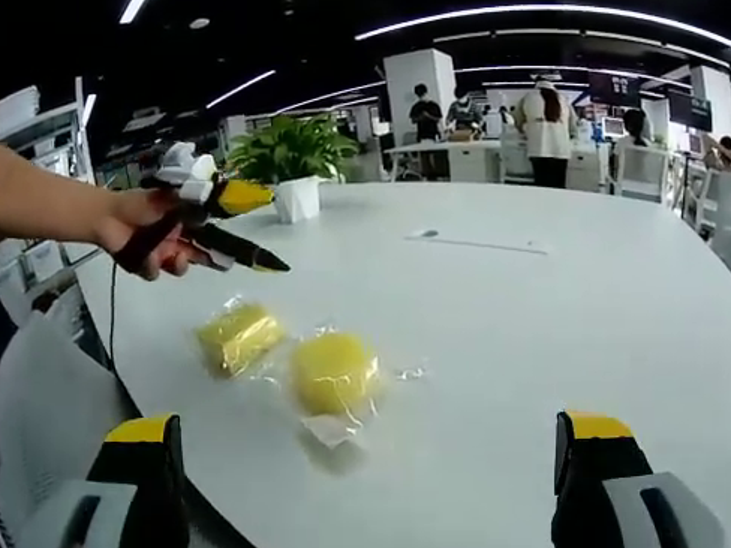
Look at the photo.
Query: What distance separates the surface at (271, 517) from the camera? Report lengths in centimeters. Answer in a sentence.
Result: In this image, the depth of the surface at (271, 517) is roughly 17.6cm.
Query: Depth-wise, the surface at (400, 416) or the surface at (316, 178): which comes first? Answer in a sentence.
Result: Between the surface at (400, 416) and the surface at (316, 178), the lens is nearest to the surface at (400, 416).
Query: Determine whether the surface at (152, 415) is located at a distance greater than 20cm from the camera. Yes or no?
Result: Yes.
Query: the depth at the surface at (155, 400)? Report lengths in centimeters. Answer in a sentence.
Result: Relative to the camera, the surface at (155, 400) sits at a depth of 30.0cm.
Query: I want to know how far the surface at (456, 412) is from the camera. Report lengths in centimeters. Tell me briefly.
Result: The scene depth at the surface at (456, 412) is 24.9cm.
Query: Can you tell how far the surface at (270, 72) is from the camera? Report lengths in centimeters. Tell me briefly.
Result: Measured from the camera, the surface at (270, 72) is 475.8cm away.
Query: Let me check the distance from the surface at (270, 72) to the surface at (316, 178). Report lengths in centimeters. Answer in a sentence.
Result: The surface at (270, 72) and the surface at (316, 178) sit about 540.2cm from each other.
